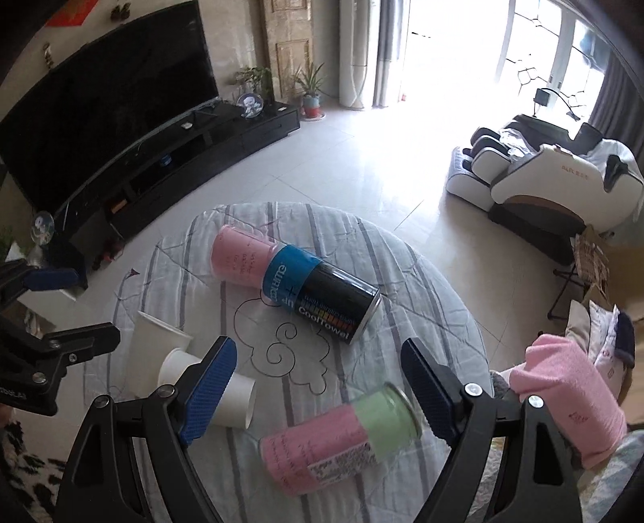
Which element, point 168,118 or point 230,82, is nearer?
point 168,118

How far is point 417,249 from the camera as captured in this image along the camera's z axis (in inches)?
47.04

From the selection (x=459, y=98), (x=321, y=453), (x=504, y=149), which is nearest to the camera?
(x=321, y=453)

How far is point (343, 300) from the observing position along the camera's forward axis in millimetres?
225

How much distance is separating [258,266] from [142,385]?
180mm

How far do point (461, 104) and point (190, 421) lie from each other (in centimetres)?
341.4

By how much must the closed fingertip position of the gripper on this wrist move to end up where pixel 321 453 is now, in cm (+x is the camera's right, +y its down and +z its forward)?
(0.2, 9.6, 2.1)

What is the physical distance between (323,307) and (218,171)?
1.62 metres

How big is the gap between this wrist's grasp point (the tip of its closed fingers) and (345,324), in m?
0.10

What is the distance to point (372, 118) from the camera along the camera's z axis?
1.96 metres

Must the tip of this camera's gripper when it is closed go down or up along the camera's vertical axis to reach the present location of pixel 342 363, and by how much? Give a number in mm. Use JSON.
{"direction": "down", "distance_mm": 57}

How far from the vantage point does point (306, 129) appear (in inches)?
71.56

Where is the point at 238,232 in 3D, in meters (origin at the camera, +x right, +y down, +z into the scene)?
(-0.086, -0.048, 0.262)

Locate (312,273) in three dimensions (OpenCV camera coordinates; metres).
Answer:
(-0.004, -0.002, 0.234)

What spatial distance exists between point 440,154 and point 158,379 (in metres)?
2.18

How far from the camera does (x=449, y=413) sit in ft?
0.22

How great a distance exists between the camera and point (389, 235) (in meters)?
0.33

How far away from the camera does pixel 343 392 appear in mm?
236

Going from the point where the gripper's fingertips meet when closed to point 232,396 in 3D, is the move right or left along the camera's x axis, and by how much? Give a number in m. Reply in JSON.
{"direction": "left", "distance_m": 0.074}

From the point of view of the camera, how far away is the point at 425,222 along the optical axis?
4.238 ft

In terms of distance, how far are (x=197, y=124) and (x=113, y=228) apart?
0.83m

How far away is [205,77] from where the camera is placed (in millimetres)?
1089

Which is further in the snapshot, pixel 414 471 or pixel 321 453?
pixel 414 471

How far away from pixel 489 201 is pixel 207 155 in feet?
6.01

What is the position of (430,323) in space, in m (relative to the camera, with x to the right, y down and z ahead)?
(0.134, 0.056, 0.268)

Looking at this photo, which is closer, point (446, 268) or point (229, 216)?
point (229, 216)

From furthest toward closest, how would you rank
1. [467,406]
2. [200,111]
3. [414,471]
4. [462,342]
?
[200,111], [462,342], [414,471], [467,406]
